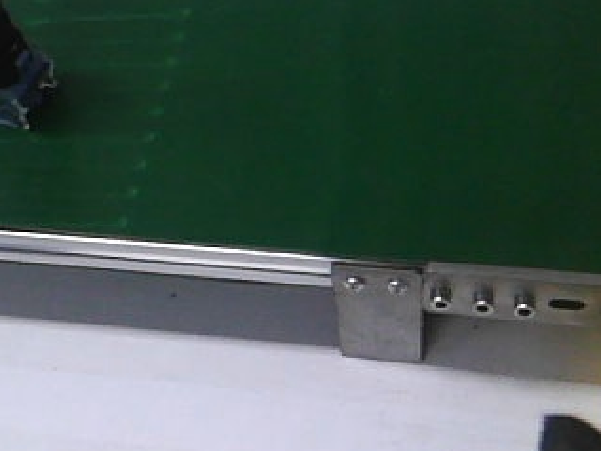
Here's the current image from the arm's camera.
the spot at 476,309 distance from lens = 340 millimeters
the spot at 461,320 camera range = 403 millimeters
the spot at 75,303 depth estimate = 424 millimeters
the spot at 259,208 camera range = 357 millimeters
